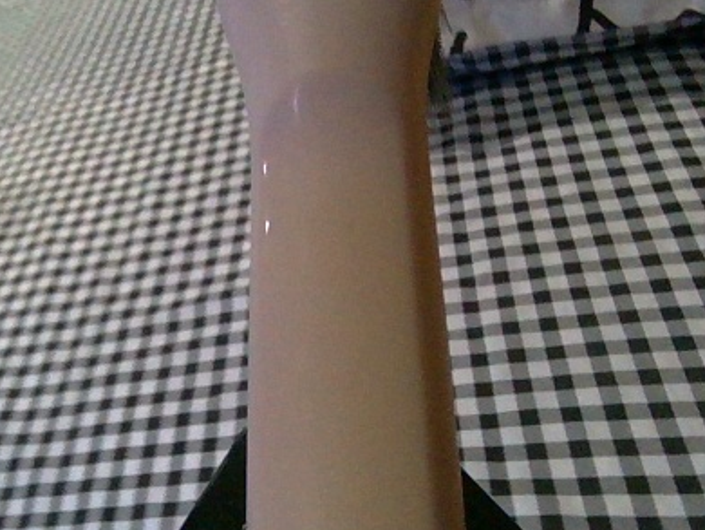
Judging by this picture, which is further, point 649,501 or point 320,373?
point 649,501

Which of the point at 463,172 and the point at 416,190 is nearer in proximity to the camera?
the point at 416,190

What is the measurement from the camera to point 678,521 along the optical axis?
35.7 centimetres

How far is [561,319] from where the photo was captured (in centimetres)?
45.4

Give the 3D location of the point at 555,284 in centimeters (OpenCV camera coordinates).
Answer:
(12.8, 1.3, 47.3)

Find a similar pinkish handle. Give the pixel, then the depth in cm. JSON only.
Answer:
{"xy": [337, 214], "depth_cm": 8.7}

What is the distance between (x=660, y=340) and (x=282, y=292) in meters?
0.390

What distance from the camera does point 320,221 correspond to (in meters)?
0.087

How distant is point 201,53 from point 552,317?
56.2cm

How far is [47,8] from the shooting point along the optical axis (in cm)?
106.3

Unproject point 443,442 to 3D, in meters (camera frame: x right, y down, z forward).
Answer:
(0.010, 0.019, 0.077)

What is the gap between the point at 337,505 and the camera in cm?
7.2

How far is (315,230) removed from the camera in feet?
0.284

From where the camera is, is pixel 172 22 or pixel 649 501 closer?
pixel 649 501

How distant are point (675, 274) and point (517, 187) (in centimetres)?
12.8

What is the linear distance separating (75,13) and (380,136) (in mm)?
1076

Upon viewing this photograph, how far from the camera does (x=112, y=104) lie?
81.3 cm

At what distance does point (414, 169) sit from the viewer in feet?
0.301
